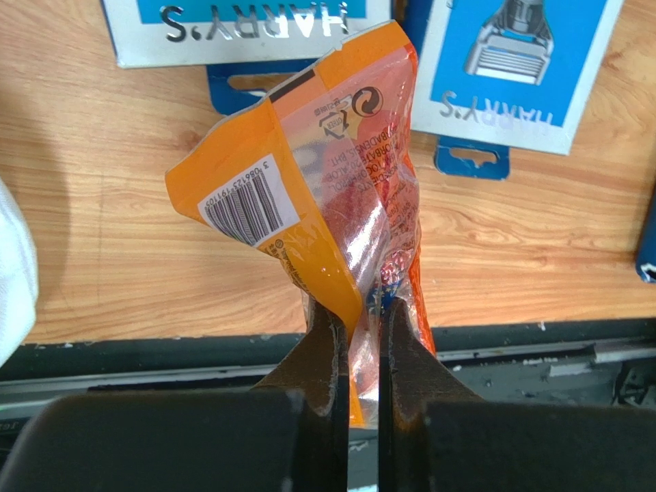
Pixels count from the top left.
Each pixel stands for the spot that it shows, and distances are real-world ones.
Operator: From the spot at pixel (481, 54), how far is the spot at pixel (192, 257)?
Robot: 0.185 metres
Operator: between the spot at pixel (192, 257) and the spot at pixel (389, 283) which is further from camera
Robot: The spot at pixel (192, 257) lies farther out.
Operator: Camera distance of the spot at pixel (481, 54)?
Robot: About 0.213 metres from the camera.
